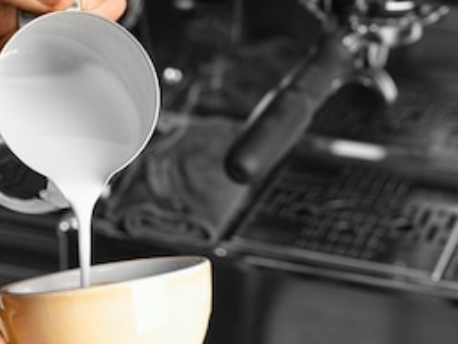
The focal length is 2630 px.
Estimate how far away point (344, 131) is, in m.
1.87
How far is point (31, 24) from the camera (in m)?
1.35
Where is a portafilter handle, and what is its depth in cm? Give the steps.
Pixel: (289, 111)
Endpoints: (232, 179), (343, 43)
Apparent span = sqrt((343 - 232)^2 + (179 - 43)^2) = 176 px
Actual span: about 11.5 cm
Distance from the camera = focal length * actual span / apparent span = 2630 * 11.5 / 176 = 171.8 cm
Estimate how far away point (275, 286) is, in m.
1.68
